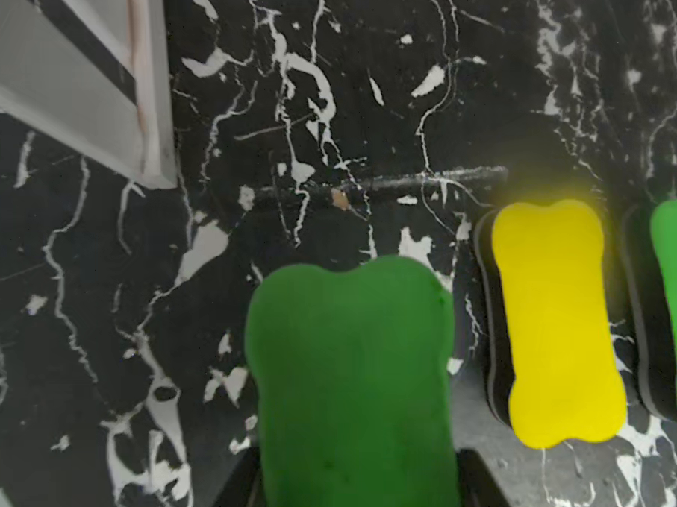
(1) 2.6 inches: is the yellow eraser at (569, 396) wider than that? Yes or no?
Solution: No.
(2) Tell me the distance from the camera to the yellow eraser at (569, 396). No need to be exact.
Solution: Somewhere near 6 inches.
